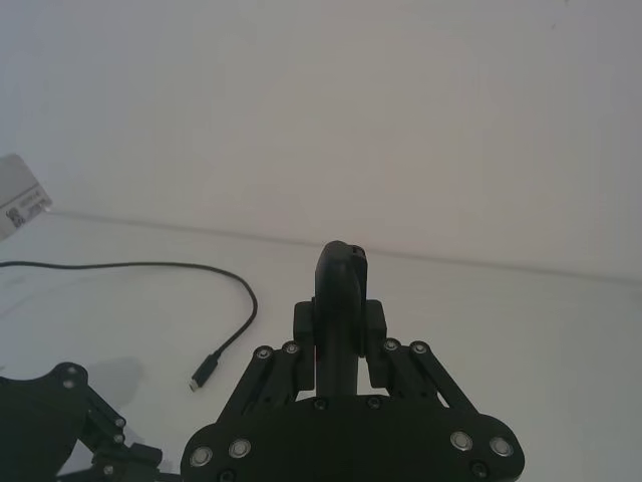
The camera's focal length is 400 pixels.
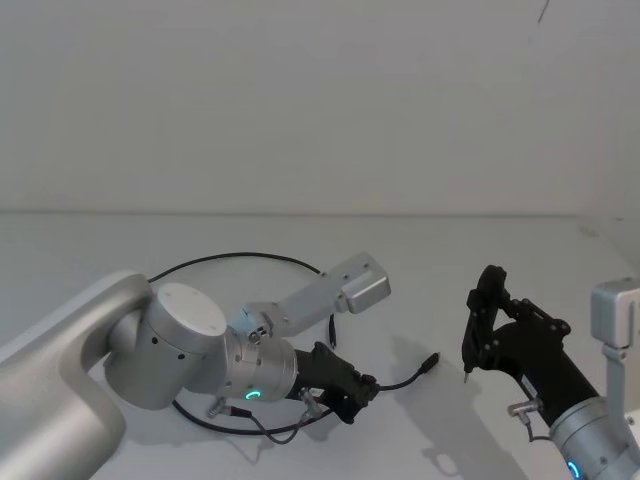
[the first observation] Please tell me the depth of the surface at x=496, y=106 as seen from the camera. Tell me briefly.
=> Depth: 46.5 cm.
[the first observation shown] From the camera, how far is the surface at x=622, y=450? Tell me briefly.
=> Somewhere near 27.2 cm.
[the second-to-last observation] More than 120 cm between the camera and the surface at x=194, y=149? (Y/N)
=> N
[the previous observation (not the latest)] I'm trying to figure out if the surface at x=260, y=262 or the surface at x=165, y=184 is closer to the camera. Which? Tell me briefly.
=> Closer: the surface at x=260, y=262
